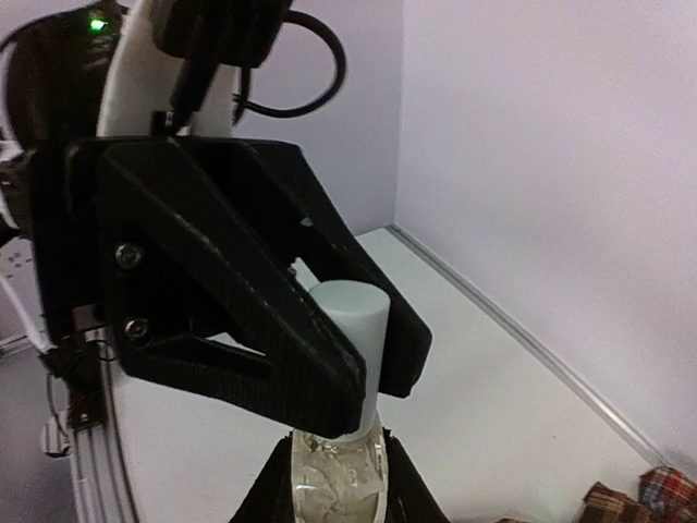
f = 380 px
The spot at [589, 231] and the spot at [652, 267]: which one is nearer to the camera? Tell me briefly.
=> The spot at [652, 267] is the nearer one.
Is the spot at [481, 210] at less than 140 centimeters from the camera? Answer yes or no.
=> yes
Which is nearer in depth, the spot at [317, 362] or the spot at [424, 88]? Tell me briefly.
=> Closer: the spot at [317, 362]
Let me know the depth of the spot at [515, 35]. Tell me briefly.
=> Roughly 48.9 centimeters from the viewpoint.
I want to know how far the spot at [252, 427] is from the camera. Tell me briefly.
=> Close to 52.7 centimeters.
